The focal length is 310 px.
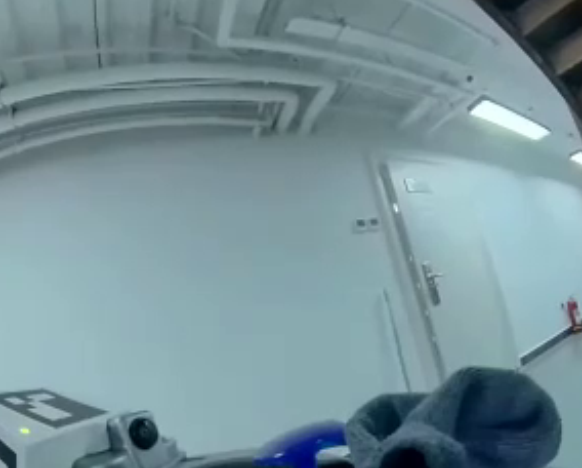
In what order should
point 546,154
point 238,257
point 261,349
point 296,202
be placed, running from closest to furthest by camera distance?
1. point 261,349
2. point 238,257
3. point 296,202
4. point 546,154

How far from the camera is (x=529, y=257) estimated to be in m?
2.58

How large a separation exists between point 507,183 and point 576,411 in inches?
101.35

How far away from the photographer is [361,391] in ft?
5.51

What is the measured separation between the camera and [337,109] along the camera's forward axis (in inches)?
98.75

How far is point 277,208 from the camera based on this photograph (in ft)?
6.77

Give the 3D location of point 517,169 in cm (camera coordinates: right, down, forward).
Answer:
(251.6, -93.2, 307.5)

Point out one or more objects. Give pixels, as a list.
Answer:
- cloth (427, 454)

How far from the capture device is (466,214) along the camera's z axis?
2491 mm

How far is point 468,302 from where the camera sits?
2.13 meters

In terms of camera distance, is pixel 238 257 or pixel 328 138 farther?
pixel 328 138

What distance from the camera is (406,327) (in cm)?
193.1

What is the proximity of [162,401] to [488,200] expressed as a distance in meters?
3.08

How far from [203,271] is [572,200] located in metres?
4.73

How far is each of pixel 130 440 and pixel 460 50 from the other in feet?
8.59

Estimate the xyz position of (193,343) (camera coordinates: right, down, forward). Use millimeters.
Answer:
(-532, 539, 1627)

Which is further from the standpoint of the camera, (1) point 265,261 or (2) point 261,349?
(1) point 265,261

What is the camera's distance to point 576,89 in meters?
1.24
